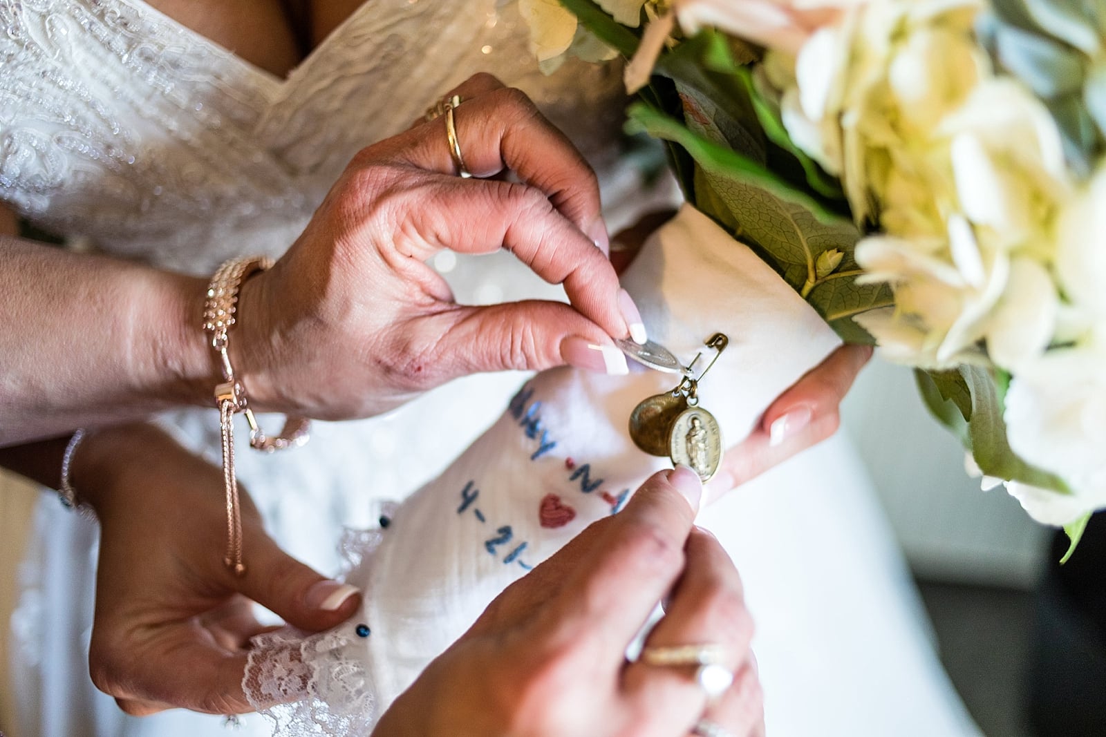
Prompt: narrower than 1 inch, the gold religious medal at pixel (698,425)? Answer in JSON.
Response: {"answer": true}

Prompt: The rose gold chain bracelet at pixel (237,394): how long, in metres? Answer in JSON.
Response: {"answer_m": 0.106}

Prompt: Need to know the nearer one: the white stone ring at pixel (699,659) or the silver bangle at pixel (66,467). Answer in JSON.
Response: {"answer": "white stone ring"}

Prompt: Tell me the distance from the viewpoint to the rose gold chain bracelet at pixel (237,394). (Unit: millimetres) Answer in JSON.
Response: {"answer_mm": 356}

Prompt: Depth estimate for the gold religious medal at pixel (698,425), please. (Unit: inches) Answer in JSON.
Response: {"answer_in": 12.2}

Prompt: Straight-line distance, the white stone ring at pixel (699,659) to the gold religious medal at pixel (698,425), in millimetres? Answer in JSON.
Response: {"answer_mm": 81}

